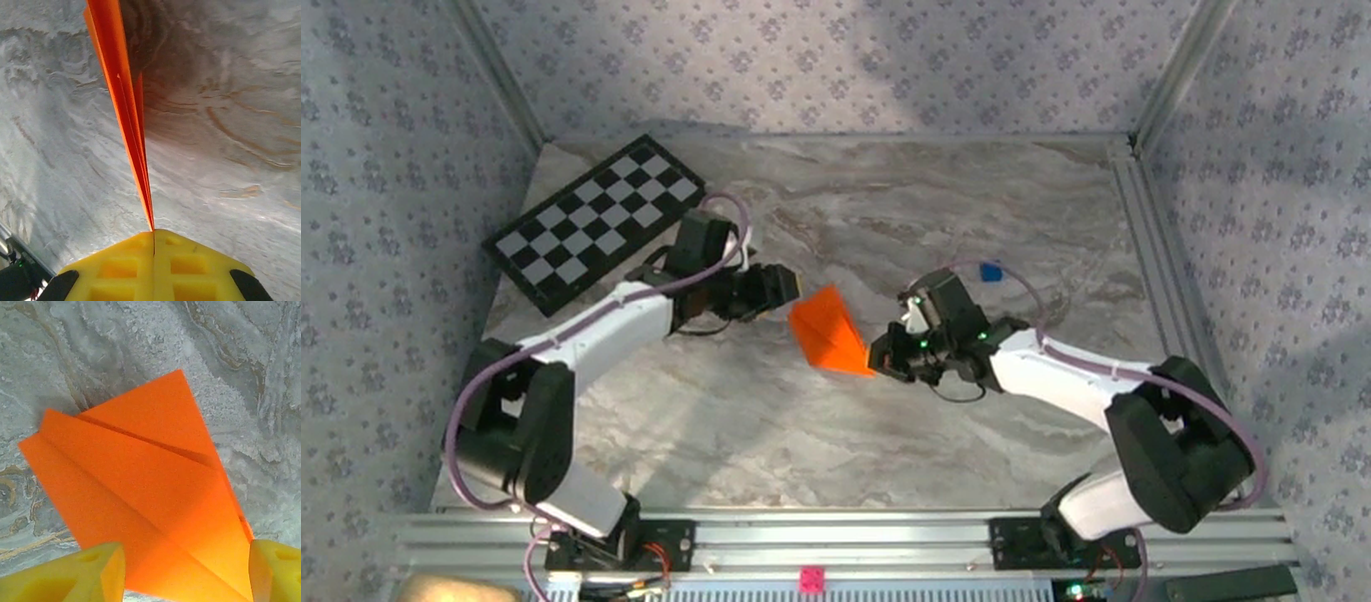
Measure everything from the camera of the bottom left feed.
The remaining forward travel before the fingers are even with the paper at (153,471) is 8cm.
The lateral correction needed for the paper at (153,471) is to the left.
